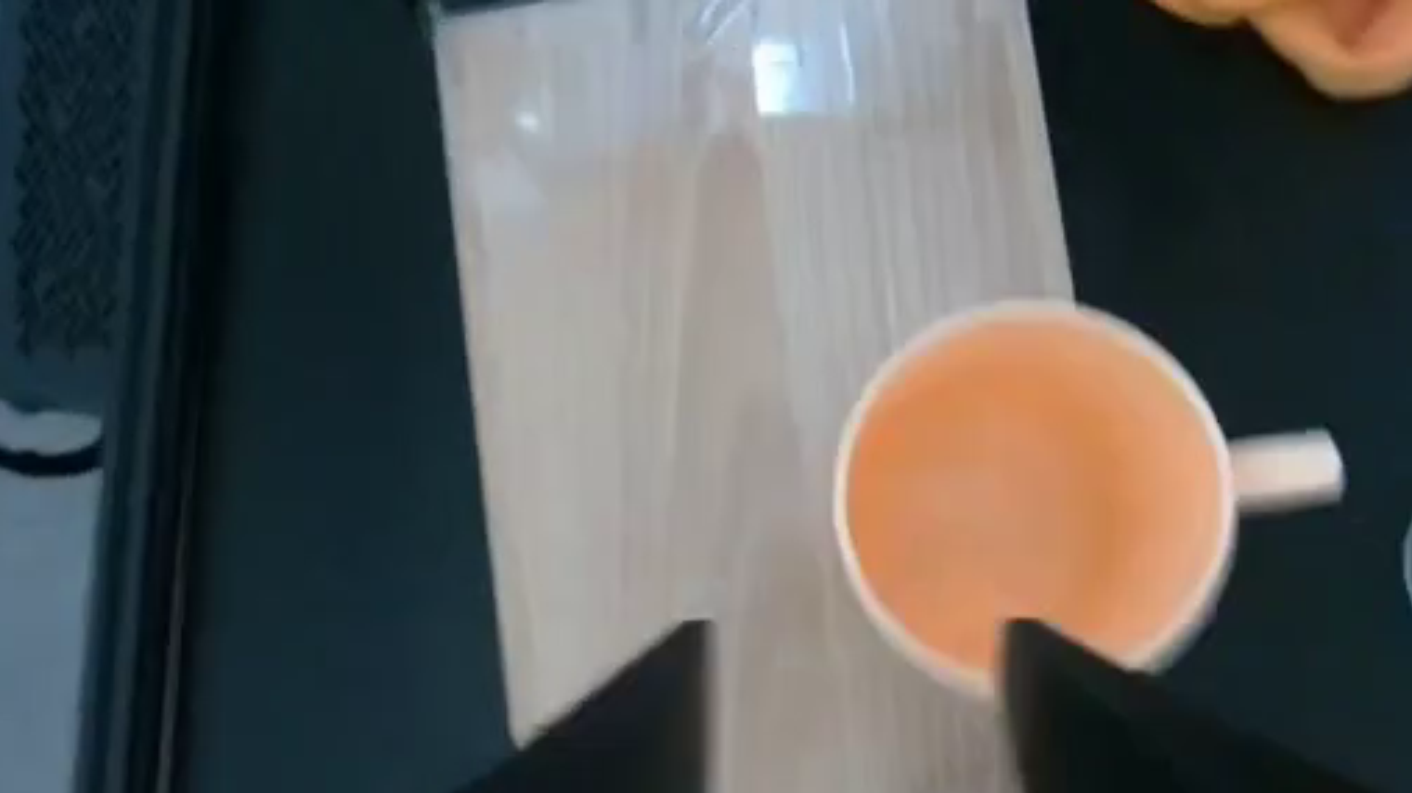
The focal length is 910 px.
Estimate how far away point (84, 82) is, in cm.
91.7
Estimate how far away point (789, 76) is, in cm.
29.4
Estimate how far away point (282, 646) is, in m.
0.333
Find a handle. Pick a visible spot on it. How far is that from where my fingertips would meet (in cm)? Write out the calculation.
Where the fingertips would meet: pixel (862, 667), depth ≈ 11.0 cm
Handle: pixel (1288, 474), depth ≈ 31.4 cm
Ahead = object depth − fingertip depth = 31.4 − 11.0 = 20.4 cm
Right of the fingertips ≈ 16.9 cm
Down from the fingertips ≈ -3.1 cm
Total distance = √(ahead² + right² + down²) = √(20.4² + 16.9² + (-3.1)²) = 26.7 cm
